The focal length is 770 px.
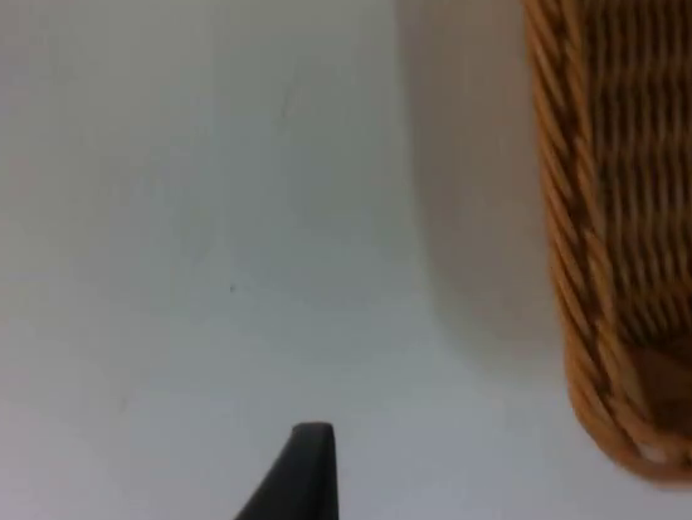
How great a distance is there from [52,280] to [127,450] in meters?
0.059

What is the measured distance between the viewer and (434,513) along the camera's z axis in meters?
0.265

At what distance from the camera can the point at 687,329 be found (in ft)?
0.901

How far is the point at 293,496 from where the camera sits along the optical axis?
99 mm

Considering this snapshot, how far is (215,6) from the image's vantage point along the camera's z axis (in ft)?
0.855

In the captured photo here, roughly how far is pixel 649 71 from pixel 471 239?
0.085 meters

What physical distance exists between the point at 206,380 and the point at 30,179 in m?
0.085

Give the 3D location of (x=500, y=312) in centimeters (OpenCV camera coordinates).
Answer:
(5.4, 1.9, 27.2)

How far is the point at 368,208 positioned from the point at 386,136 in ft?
0.086

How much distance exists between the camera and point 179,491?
0.821 feet

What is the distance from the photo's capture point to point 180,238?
0.833ft

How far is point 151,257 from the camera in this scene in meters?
0.252

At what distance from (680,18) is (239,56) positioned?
0.154m

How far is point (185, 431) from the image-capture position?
251 mm

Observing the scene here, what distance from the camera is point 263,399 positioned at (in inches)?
10.08

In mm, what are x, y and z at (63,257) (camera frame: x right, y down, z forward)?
(-89, -1, 247)

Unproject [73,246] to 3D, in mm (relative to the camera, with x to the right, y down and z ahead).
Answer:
(-87, -4, 248)

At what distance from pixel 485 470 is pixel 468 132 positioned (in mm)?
118
